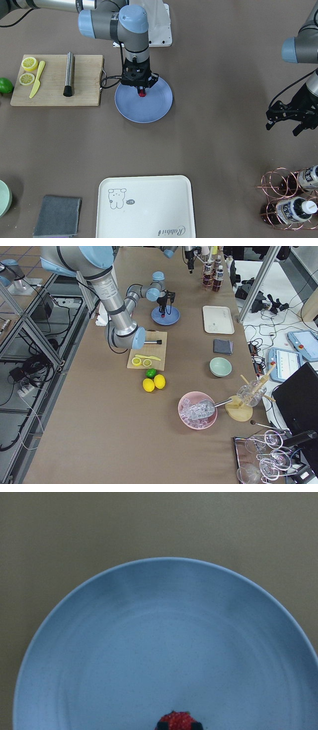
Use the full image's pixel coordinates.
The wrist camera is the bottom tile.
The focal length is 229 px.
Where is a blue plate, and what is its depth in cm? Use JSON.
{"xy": [149, 641], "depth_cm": 18.9}
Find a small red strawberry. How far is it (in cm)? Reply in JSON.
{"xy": [177, 721], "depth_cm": 15.7}
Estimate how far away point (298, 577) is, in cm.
19.2
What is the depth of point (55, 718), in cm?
18.2
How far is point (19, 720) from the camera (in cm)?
17.2
